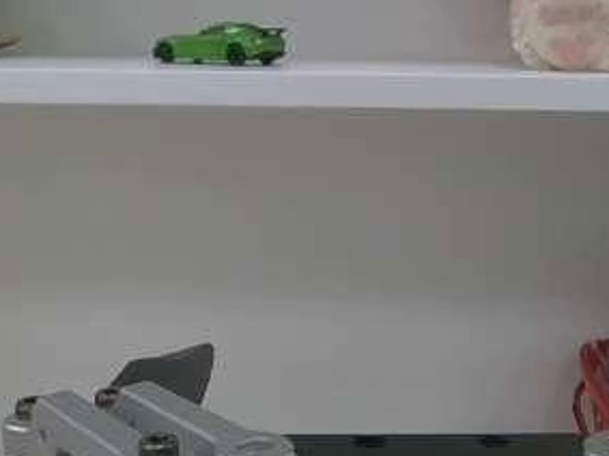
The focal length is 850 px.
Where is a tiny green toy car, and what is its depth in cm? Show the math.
Pixel: (229, 41)
Edges: (158, 41), (285, 45)
Size in the image = sqrt((285 - 158)^2 + (45 - 41)^2) = 127 px
Actual size ≈ 7.8 cm
Distance from the camera = focal length * actual size / size in the image = 850 * 7.8 / 127 = 52.2 cm
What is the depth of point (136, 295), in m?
0.70
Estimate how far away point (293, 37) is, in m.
0.67
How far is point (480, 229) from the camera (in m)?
0.69
